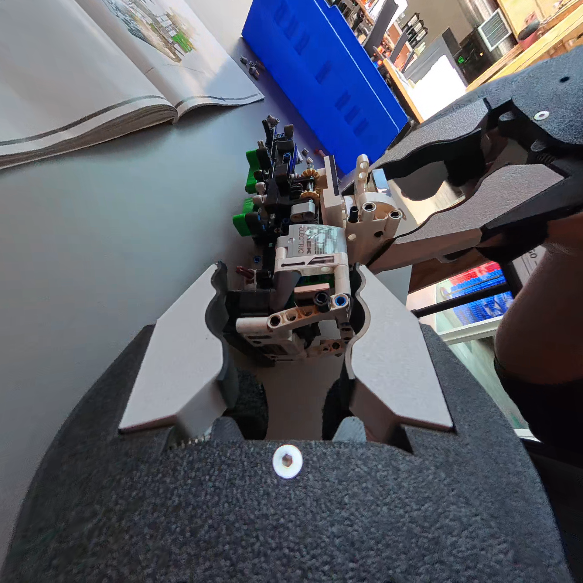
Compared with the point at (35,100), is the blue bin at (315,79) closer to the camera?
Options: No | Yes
No
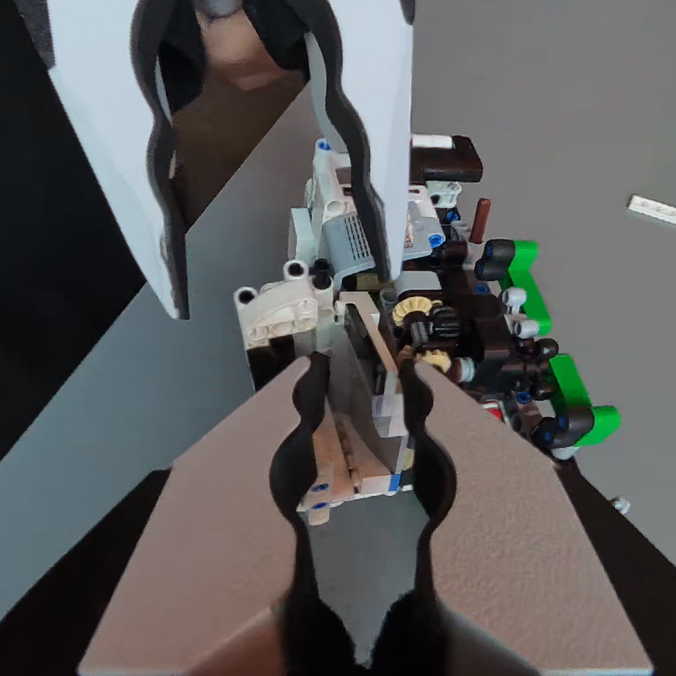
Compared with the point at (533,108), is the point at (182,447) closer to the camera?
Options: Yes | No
Yes
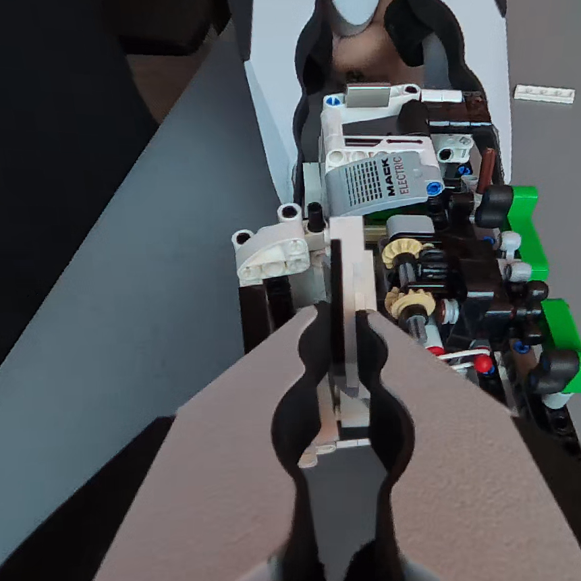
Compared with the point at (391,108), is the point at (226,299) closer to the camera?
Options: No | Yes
No
